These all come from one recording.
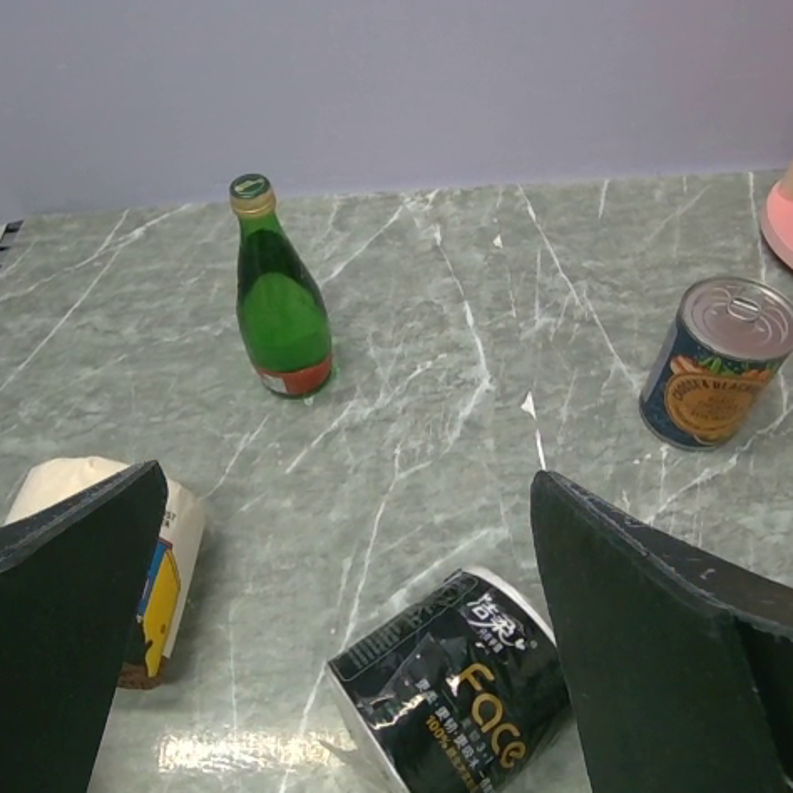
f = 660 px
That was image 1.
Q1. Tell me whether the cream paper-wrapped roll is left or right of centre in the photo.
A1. left

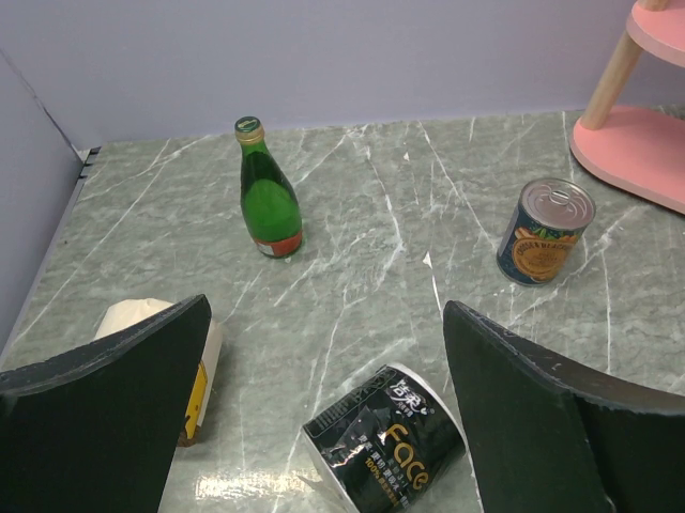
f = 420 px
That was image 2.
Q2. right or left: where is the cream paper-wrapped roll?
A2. left

